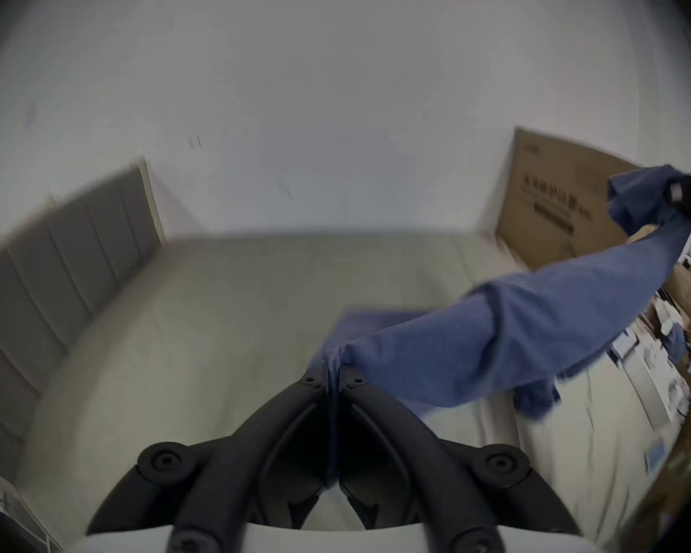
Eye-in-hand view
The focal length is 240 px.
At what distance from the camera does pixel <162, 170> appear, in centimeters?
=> 70.0
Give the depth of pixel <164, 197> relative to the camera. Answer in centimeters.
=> 76.6
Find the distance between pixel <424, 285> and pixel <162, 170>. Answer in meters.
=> 1.044
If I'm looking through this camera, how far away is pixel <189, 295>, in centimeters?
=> 55.1
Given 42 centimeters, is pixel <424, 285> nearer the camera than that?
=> no
